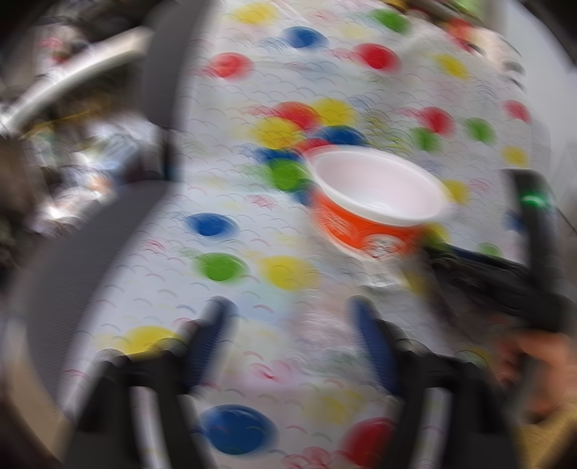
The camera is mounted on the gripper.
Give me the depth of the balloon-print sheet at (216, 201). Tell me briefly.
0.28 m from the camera.

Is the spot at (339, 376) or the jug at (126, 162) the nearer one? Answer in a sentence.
The spot at (339, 376) is the nearer one.

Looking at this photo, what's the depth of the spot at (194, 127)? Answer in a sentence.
The camera is 0.25 m from the spot at (194, 127).

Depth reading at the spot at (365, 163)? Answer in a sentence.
It's 0.24 m away.

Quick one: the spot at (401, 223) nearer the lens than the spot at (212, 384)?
no

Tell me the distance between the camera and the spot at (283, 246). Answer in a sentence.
The depth is 0.23 m.

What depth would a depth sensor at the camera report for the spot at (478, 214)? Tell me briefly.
Around 0.29 m.

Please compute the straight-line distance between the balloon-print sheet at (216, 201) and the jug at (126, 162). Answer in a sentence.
My estimate is 0.60 m.

